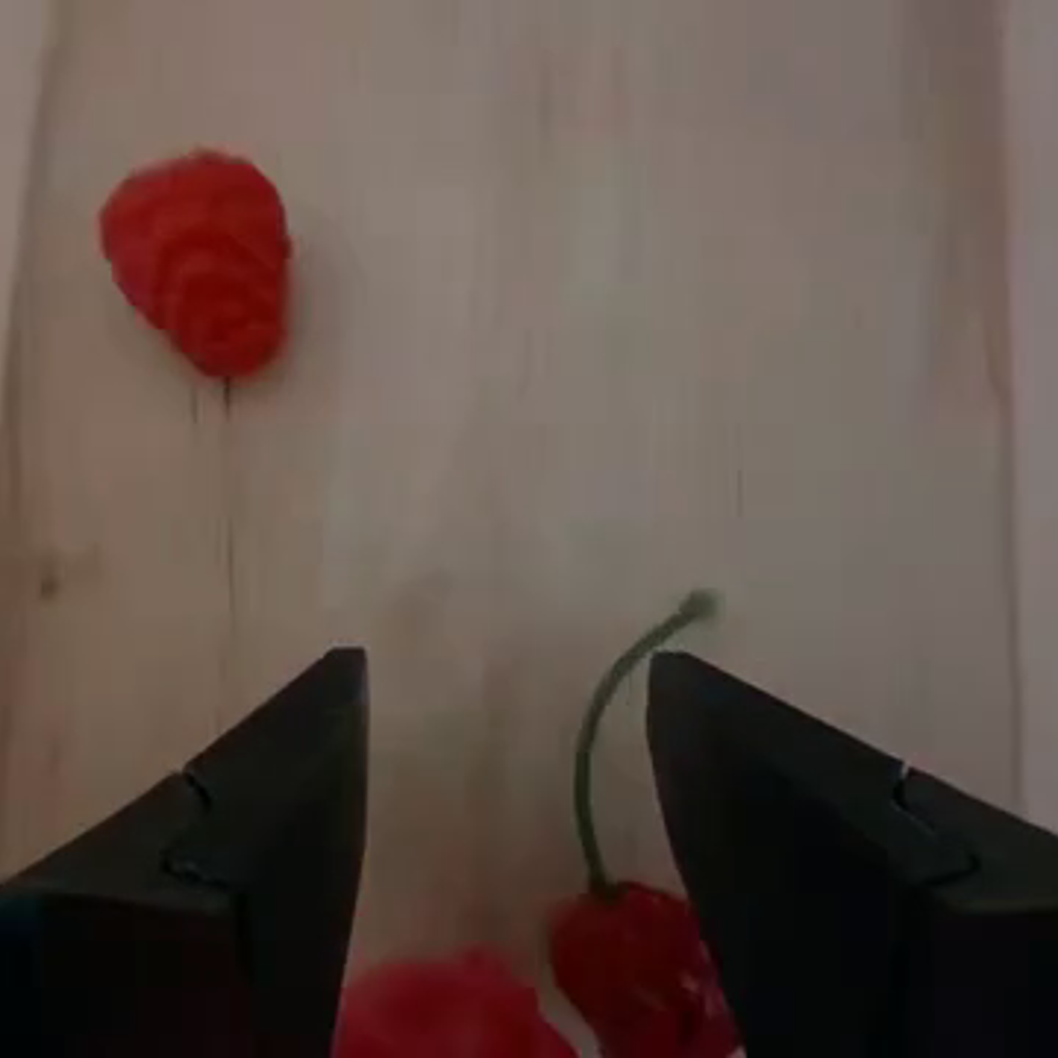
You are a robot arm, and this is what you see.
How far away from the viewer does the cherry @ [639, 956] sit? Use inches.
Approximately 4.6 in
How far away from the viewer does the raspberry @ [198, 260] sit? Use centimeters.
Approximately 11.8 cm
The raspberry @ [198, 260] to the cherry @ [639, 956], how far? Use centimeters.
Approximately 10.2 cm
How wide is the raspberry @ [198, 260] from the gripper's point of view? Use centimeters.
Approximately 2.2 cm
